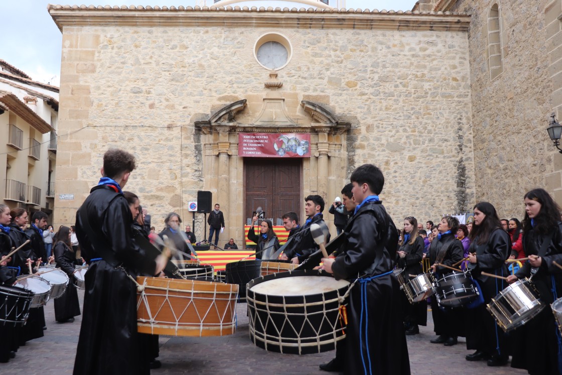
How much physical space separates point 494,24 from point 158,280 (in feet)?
47.3

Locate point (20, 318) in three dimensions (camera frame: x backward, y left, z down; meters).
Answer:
(-5.51, 2.72, 1.37)

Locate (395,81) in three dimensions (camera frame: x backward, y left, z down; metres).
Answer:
(-16.75, -3.64, -3.38)

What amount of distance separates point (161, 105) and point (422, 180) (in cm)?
841

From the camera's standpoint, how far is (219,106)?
53.6ft

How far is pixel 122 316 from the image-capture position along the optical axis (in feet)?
11.9

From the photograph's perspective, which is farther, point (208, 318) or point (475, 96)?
point (475, 96)

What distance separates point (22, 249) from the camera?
652 centimetres

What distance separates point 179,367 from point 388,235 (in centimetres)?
278

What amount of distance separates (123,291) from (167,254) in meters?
0.49

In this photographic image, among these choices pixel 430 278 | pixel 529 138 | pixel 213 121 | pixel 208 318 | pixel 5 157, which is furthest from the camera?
pixel 5 157

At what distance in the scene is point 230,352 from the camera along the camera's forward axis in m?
6.14

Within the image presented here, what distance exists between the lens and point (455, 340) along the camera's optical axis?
22.3 feet

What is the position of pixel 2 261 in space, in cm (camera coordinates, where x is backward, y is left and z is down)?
(-553, 292, 77)

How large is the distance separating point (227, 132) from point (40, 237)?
869cm

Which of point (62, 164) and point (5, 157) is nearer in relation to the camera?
point (62, 164)

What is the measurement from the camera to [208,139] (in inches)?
636

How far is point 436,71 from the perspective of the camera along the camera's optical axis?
16.9m

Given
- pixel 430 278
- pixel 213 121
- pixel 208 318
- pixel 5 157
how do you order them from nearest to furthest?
1. pixel 208 318
2. pixel 430 278
3. pixel 213 121
4. pixel 5 157

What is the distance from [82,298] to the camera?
462 inches

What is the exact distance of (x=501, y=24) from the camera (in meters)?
14.5

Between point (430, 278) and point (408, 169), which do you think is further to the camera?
point (408, 169)

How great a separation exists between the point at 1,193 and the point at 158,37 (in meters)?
11.3
